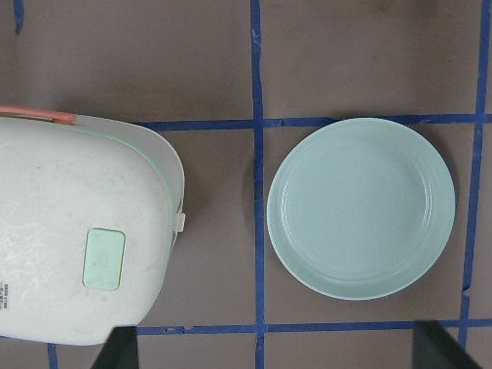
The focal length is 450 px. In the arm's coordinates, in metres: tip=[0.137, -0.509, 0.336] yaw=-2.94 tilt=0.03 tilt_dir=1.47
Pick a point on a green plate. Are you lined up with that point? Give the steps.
Green plate: pixel (360, 203)
Spot straight below the gripper: (253, 185)
Gap right in the image ≈ 0.117 m
Gap up in the image ≈ -0.021 m
Image right, in the arm's axes = (cos(yaw), sin(yaw)) = (cos(-2.94), sin(-2.94)) = (-0.980, -0.200)
Image up, in the arm's axes = (-sin(yaw), cos(yaw)) = (0.200, -0.980)
Move = gap right · image right + gap up · image up = 0.117 · (-0.980, -0.200) + (-0.021) · (0.200, -0.980) = (-0.119, -0.003) m
New position = tip + move = (0.137, -0.509) + (-0.119, -0.003) = (0.018, -0.512) m
Distance to move = √((-0.119)² + (-0.003)²) = 0.119 m
Lined up (within 0.02 m)? 0.119 ≥ 0.02, so no
